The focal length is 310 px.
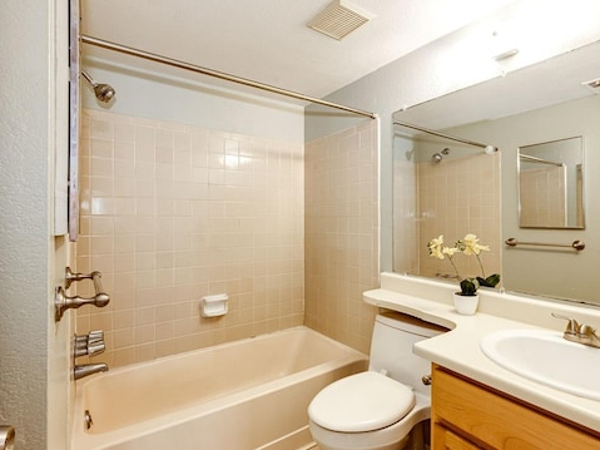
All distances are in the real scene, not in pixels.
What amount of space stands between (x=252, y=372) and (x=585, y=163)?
86.7 inches

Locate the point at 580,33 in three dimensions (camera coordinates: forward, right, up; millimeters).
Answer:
(1102, 1034, 704)

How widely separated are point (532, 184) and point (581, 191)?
0.18 m

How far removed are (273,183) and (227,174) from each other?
36cm

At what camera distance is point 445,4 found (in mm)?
1317

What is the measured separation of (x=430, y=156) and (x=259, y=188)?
4.00 feet

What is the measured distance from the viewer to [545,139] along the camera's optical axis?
1226 mm

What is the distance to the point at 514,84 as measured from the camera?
4.28 feet

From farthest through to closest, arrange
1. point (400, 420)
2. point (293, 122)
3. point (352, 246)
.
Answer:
1. point (293, 122)
2. point (352, 246)
3. point (400, 420)

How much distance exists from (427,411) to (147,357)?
1629 millimetres

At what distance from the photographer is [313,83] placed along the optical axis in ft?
7.05

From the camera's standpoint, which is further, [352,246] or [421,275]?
[352,246]

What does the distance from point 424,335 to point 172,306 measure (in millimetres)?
1527

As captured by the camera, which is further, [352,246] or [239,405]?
[352,246]

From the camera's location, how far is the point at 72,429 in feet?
4.17

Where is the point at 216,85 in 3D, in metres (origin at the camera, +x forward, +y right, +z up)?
(2.17, -0.56, 0.95)

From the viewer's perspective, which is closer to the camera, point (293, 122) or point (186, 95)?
point (186, 95)

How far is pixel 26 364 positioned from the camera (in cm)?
46

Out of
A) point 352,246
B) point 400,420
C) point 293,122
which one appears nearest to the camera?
point 400,420

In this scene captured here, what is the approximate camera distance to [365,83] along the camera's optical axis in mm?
2016

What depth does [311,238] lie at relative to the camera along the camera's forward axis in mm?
2491

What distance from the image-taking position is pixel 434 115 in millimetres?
1625

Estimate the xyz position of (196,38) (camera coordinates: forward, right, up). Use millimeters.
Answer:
(1649, -529, 965)
